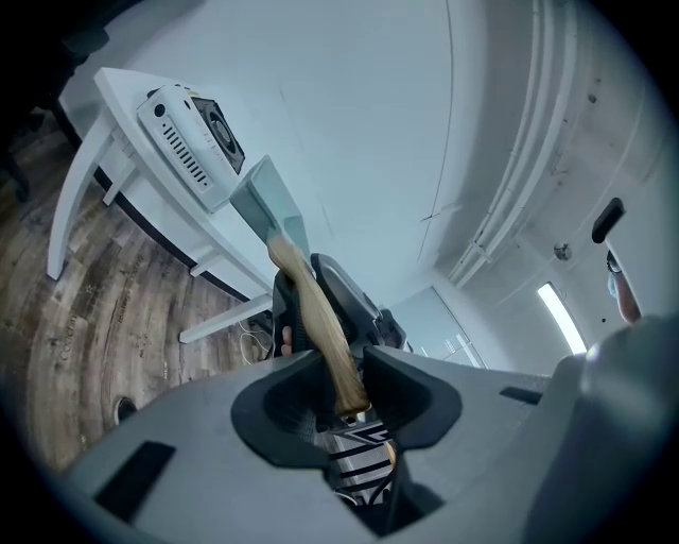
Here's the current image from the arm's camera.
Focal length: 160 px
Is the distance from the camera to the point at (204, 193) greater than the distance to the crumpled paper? No crumpled paper in view, so I can't say.
